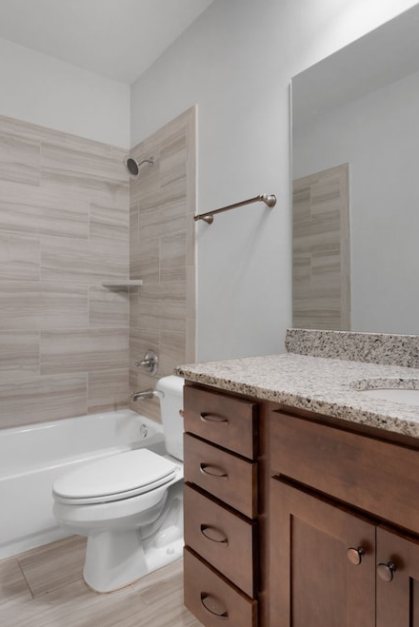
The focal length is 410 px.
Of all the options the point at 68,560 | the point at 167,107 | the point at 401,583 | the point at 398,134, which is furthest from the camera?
the point at 167,107

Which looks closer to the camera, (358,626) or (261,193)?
(358,626)

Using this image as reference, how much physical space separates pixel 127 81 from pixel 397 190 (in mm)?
2250

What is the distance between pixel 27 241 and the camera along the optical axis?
8.14 ft

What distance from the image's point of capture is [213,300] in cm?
201

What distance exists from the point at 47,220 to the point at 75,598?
1965mm

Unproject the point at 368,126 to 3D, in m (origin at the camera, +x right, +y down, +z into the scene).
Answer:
(0.53, -0.62, 1.31)

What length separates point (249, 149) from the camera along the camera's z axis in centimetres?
177

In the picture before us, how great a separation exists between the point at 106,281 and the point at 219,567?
1.96 meters

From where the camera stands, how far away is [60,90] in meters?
2.56

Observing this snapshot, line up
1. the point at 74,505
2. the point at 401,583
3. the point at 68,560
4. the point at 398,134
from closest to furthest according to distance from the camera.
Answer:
the point at 401,583, the point at 398,134, the point at 74,505, the point at 68,560

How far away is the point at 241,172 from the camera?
1.82 metres

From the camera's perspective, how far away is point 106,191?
277 cm

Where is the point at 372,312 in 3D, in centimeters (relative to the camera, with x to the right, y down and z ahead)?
(53, 0, 130)

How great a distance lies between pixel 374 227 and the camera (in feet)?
4.28

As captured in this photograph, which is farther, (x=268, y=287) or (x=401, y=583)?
(x=268, y=287)

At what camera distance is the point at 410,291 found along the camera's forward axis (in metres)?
1.21

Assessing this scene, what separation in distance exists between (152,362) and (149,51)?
1.86 metres

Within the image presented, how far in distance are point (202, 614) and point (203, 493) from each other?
1.23 ft

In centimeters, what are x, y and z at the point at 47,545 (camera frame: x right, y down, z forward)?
(-73, 105, 191)

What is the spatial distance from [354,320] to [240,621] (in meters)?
0.93

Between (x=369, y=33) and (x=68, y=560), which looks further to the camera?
(x=68, y=560)

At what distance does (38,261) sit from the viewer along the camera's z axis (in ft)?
8.27
